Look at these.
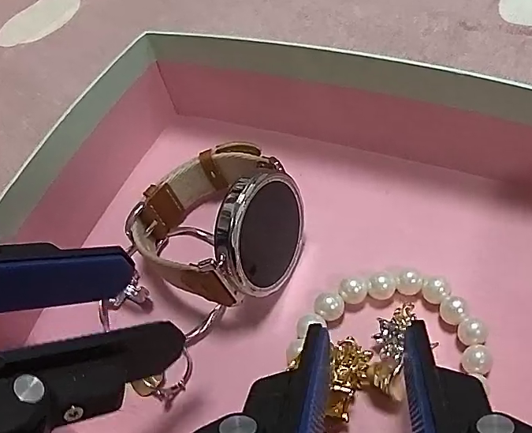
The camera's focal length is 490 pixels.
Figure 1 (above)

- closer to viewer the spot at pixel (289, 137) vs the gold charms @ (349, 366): the gold charms @ (349, 366)
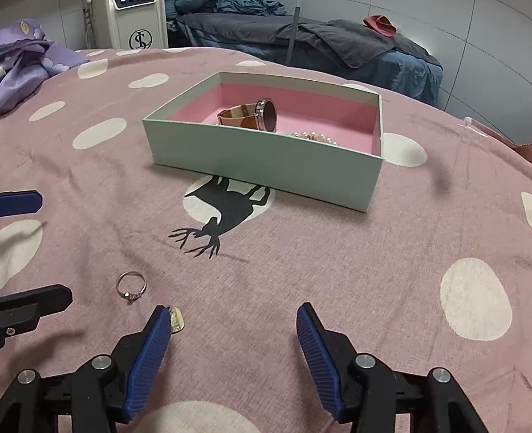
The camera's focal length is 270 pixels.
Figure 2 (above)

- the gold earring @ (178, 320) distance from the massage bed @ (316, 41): 891 millimeters
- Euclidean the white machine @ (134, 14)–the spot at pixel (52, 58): 884 millimeters
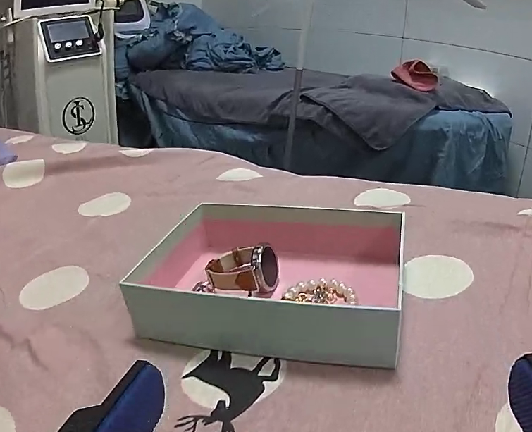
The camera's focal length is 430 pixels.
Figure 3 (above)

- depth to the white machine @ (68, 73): 1375 millimeters
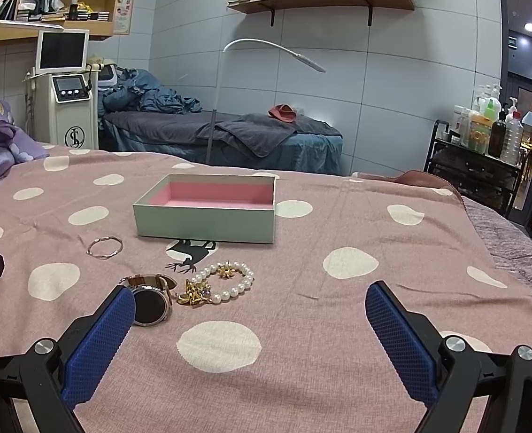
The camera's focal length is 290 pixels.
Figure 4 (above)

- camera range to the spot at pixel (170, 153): 1334 millimeters
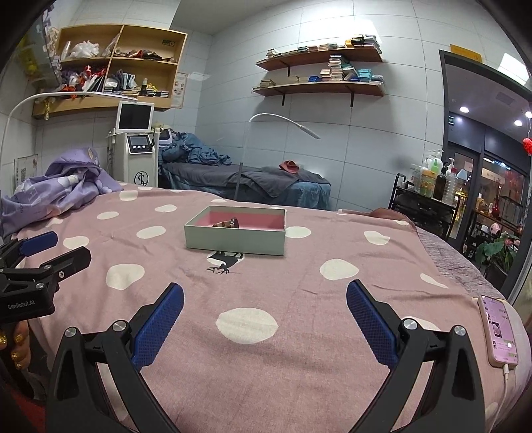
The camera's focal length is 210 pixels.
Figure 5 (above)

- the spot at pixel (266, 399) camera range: 117 millimeters
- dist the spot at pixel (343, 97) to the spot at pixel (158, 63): 1676 millimeters
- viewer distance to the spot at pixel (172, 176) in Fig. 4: 498 millimeters
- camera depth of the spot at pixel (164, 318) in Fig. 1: 165 millimeters
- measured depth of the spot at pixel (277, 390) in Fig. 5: 125 millimeters
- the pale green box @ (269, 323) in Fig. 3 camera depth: 269 millimeters
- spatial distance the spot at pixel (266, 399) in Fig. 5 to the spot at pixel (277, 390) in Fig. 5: 13 millimeters
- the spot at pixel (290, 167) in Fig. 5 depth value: 1150 millimeters
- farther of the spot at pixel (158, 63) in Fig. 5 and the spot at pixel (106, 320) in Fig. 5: the spot at pixel (158, 63) in Fig. 5
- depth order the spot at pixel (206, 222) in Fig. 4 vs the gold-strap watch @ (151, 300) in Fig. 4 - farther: the spot at pixel (206, 222) in Fig. 4
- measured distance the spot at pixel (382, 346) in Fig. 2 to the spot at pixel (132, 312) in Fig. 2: 136 millimeters
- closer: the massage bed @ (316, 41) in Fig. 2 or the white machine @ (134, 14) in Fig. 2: the massage bed
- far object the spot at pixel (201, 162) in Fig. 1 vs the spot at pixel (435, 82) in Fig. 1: the spot at pixel (201, 162) in Fig. 1
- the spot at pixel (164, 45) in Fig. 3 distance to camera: 1868 millimeters
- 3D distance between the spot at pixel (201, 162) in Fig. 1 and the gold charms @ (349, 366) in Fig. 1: 91 millimeters
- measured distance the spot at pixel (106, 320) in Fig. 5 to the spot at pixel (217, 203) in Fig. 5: 522 millimeters
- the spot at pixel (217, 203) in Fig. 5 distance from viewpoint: 654 millimeters
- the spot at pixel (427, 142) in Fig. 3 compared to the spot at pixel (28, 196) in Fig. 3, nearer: the spot at pixel (28, 196) in Fig. 3
